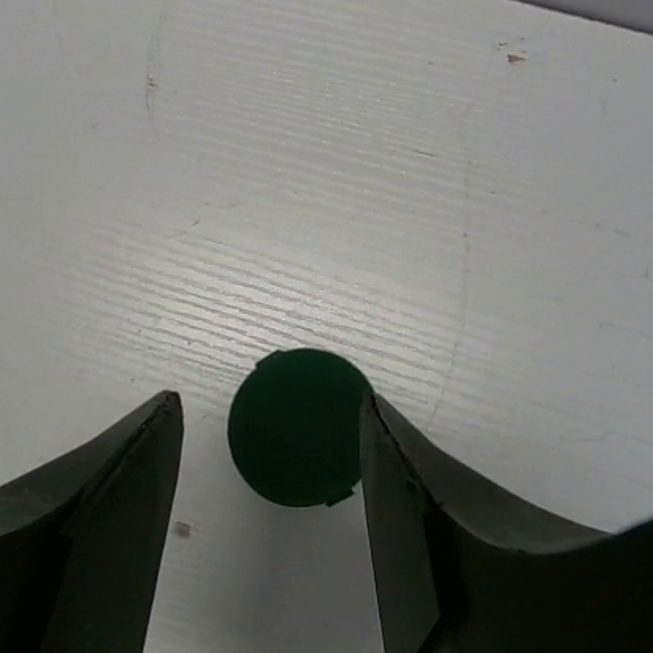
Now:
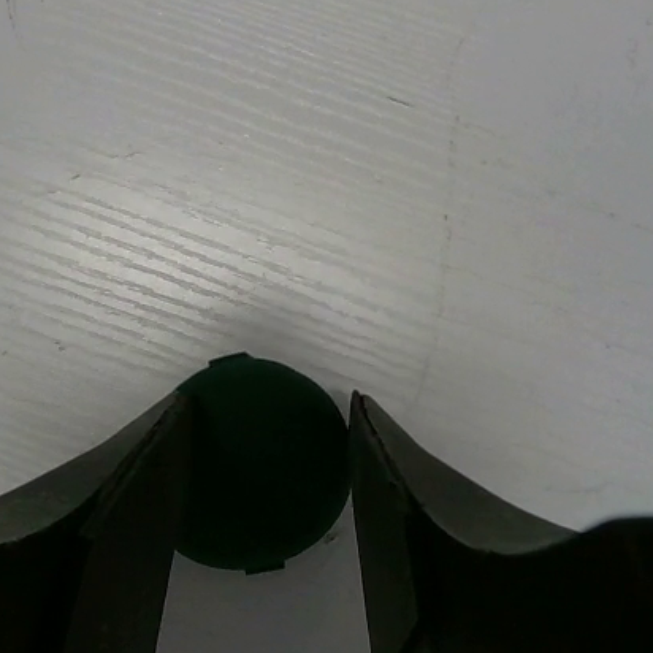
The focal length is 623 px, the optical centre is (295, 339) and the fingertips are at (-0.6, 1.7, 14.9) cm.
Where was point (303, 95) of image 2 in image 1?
[354, 155]
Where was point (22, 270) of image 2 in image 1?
[161, 288]
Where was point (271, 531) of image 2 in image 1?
[327, 477]
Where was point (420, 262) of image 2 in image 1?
[447, 269]
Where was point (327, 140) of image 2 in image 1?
[372, 185]
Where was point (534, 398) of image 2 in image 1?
[543, 368]
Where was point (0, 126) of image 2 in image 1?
[144, 191]
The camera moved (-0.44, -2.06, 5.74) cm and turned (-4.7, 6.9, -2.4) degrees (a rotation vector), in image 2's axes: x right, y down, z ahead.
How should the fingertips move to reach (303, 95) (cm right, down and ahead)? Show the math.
Same point in image 1: (354, 155)
Lens distortion: small, but there's too little parallax to triangulate reliably
Estimated depth ≈ 16.1 cm
Right of the camera = (x - centre x) · depth / focal length = (303 - 295) · 16.1 / 623 = 0.2 cm
Down from the camera = (y - centre y) · depth / focal length = (95 - 339) · 16.1 / 623 = -6.3 cm
Offset = (right, down, depth) - fingertips = (0.2, -6.3, 16.1) - (-0.6, 1.7, 14.9) = (0.8, -8.0, 1.2) cm
Is that point where the fingertips would close? no
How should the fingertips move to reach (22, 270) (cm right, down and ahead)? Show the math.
Same point in image 1: (161, 288)
Lens distortion: small
Corrected for the turn = (161, 288) rotated by (4.7, -6.9, 2.4) degrees = (82, 226)
Parallax in x = 82 - 22 = 60 px
Pixels from centre = 82 - 295 = -213 px
Depth = (focal length · move right - pixels from centre · move ahead) / parallax = (623 · (-0.44) - (-213) · 5.74) / 60 = (-274.12 - (-1222.62)) / 60 = 948.5 / 60 = 15.8 cm
Right of the camera = (x - centre x) · depth / focal length = (22 - 295) · 15.8 / 623 = -6.9 cm
Down from the camera = (y - centre y) · depth / focal length = (270 - 339) · 15.8 / 623 = -1.7 cm
Offset = (right, down, depth) - fingertips = (-6.9, -1.7, 15.8) - (-0.6, 1.7, 14.9) = (-6.3, -3.4, 0.9) cm
Is that point where the fingertips would close? no
